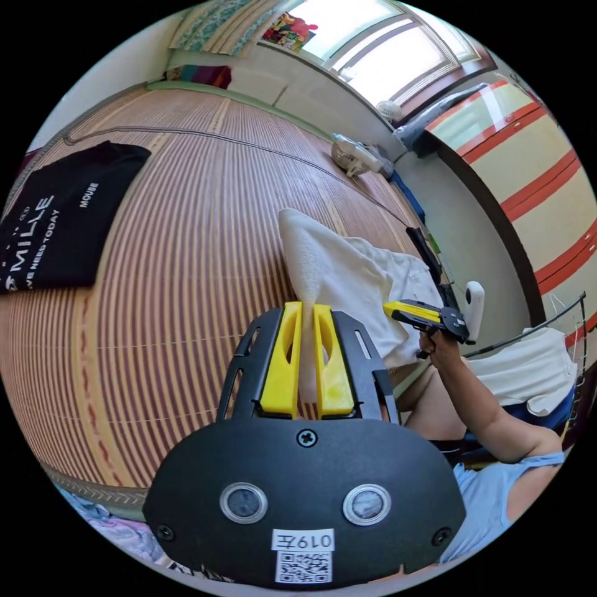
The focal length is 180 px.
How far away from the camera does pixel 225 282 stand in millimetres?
288

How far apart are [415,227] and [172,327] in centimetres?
210.2

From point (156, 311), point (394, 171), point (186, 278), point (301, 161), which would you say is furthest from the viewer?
point (394, 171)

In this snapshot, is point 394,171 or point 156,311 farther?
point 394,171

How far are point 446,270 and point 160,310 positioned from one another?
2.575 m

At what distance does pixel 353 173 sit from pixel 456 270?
177.3 centimetres

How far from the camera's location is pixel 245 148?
1.606ft

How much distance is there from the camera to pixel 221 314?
0.266m

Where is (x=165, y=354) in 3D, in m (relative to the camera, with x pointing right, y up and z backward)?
(-0.195, -0.076, -0.197)

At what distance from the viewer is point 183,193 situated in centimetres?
29.5

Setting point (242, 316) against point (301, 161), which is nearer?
point (242, 316)

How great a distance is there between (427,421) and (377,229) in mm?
928

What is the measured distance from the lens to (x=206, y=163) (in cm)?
36.1

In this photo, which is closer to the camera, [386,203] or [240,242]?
[240,242]

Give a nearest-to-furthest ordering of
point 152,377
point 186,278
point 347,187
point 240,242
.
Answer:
point 152,377, point 186,278, point 240,242, point 347,187

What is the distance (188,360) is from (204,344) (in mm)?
34

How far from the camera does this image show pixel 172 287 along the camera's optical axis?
0.768 ft

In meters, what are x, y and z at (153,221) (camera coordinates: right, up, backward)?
(-0.287, 0.154, -0.242)

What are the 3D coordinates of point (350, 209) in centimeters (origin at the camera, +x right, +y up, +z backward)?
(21.7, 41.4, -70.6)

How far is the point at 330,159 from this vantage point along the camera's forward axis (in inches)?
39.08

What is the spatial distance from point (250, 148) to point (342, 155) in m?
0.815

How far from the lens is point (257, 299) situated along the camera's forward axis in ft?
1.019

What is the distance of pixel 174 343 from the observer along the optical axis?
210 millimetres
